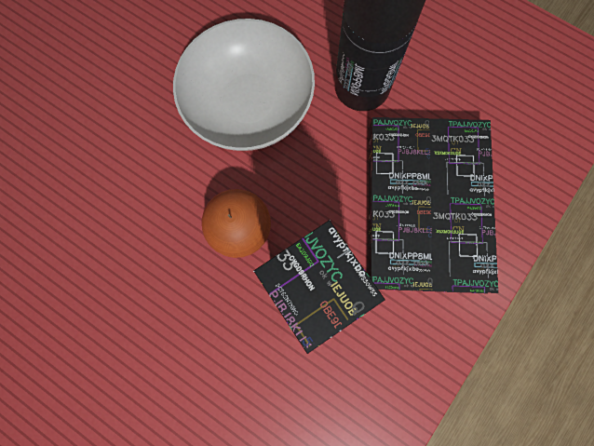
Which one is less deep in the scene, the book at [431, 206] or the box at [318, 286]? The box.
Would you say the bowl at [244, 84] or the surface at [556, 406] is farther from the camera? The surface at [556, 406].
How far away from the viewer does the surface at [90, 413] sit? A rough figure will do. 497 mm.
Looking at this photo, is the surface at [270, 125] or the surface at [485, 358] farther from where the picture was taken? The surface at [485, 358].
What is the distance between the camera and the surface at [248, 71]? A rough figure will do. 567 mm.
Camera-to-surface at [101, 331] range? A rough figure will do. 514 mm.
